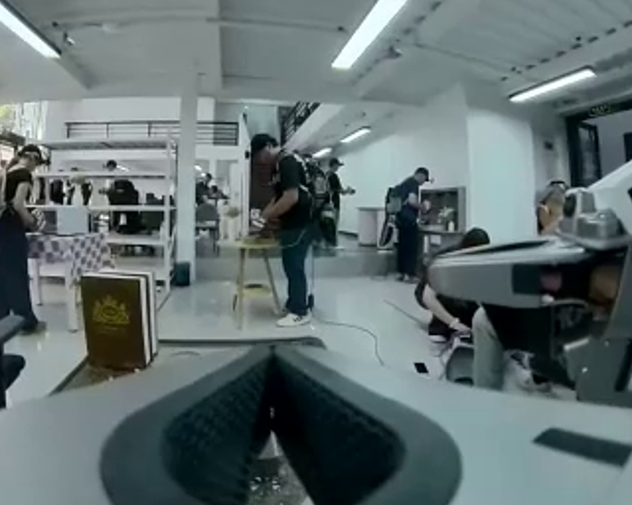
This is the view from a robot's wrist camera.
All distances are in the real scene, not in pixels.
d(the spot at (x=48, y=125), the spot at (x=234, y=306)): 421 centimeters.
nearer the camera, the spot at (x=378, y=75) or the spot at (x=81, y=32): The spot at (x=81, y=32).
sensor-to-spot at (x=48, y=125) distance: 328 centimeters.
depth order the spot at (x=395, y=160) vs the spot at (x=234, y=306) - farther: The spot at (x=395, y=160).
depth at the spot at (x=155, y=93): 325 centimeters.
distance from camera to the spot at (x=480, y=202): 387 centimeters.
